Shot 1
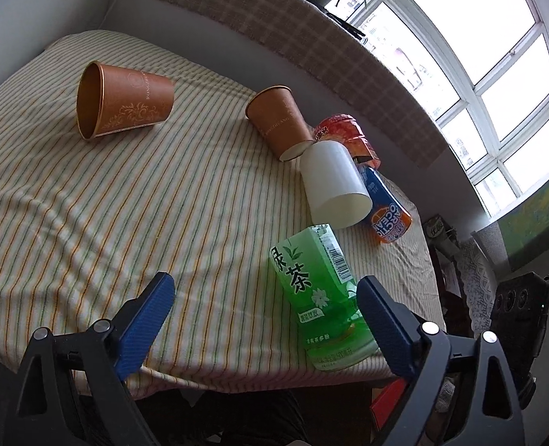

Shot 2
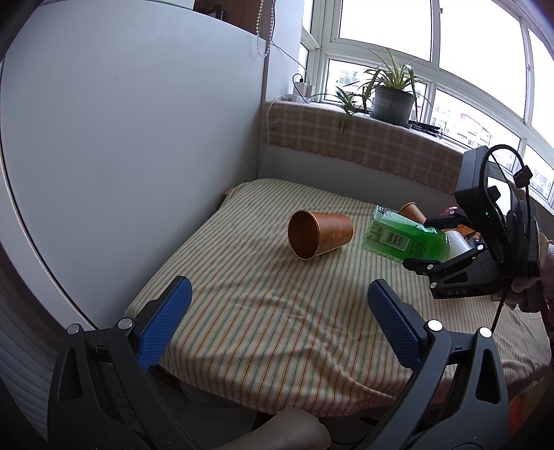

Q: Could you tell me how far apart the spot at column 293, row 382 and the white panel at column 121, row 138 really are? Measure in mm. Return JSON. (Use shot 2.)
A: {"answer_mm": 352}
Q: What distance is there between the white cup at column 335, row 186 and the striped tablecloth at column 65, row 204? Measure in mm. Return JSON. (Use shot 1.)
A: {"answer_mm": 250}
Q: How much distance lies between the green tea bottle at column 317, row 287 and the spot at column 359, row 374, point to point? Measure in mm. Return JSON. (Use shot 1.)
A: {"answer_mm": 142}
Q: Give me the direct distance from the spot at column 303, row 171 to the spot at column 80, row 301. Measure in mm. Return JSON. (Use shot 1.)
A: {"answer_mm": 269}
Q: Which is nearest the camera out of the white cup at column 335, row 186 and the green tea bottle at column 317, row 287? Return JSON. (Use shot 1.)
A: {"answer": "green tea bottle"}
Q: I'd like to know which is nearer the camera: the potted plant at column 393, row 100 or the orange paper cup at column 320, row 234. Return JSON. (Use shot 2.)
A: {"answer": "orange paper cup"}
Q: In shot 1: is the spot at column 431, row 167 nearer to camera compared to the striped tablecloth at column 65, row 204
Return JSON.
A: {"answer": false}
